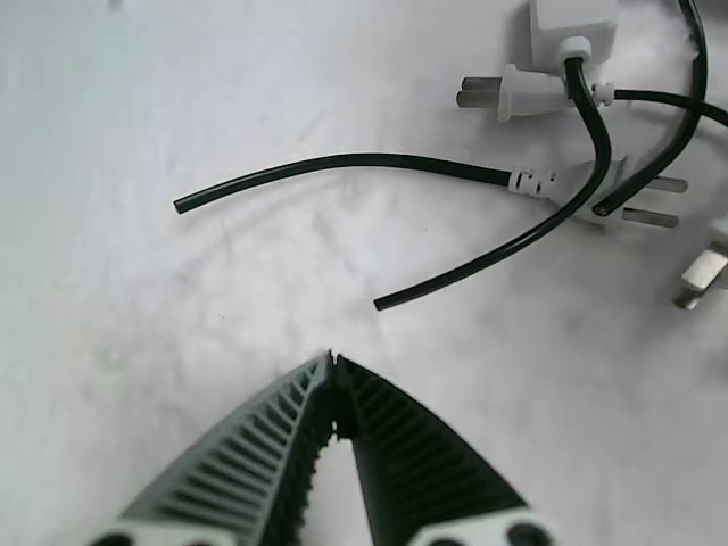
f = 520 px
[request] Is the spot at pixel (432, 122) out past 30 cm from the camera? Write 1 for yes and 0 for no.
[reply] 0
[request] Measure the loose plug at (518, 93) to the spot at pixel (473, 489), straight line. Give it in cm. Answer in a sentence.
[reply] The estimated distance from the spot at pixel (473, 489) to the loose plug at (518, 93) is 12.4 cm.
[request] So how far away from us is the loose plug at (518, 93) in this picture (cm)? Answer in a sentence.
[reply] As far as I can tell, the loose plug at (518, 93) is 16.5 cm from the camera.
[request] For this image, is the camera closer to the spot at pixel (271, 453) or not, when compared with the spot at pixel (314, 18)? Write 1 for yes and 0 for no.
[reply] 1
